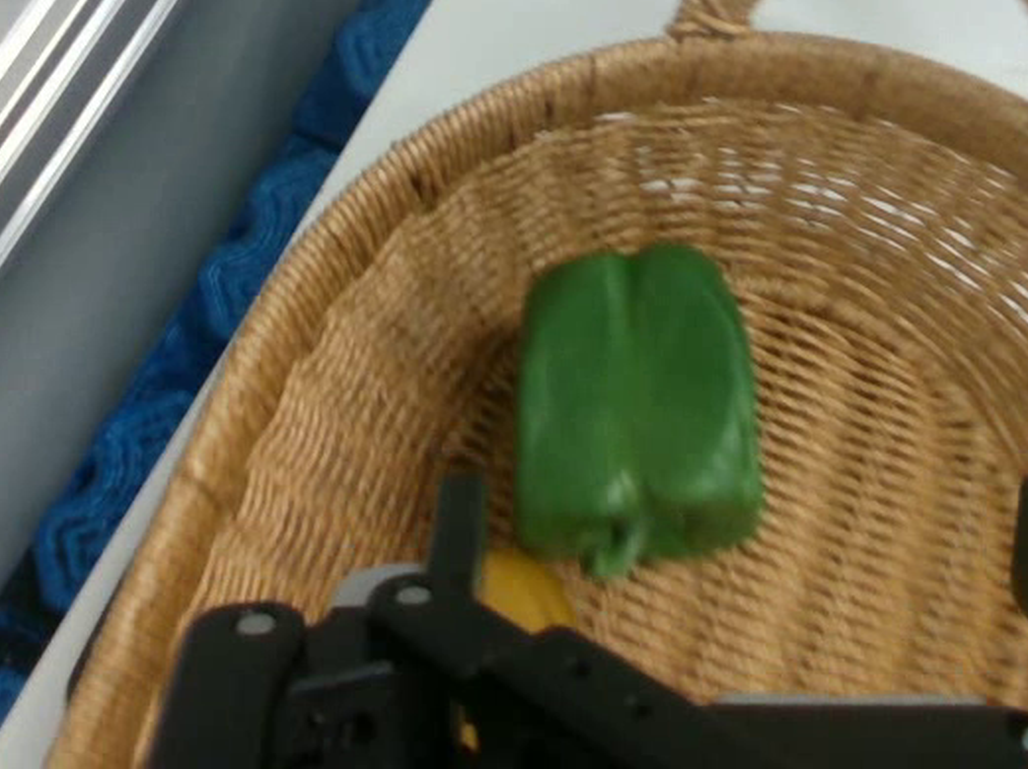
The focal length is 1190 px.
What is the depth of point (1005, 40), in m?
0.41
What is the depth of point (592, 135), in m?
0.34
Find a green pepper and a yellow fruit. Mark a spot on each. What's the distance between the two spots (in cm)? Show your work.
Green pepper: at (638, 403), depth ≈ 29.0 cm
Yellow fruit: at (508, 594), depth ≈ 29.0 cm
Difference in the image plane ≈ 5.6 cm
Depth difference = 29.0 − 29.0 = 0.0 cm
Total distance = √(difference in the image plane² + depth difference²) = √(5.6² + 0.0²) = 5.6 cm
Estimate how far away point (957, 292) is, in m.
0.35
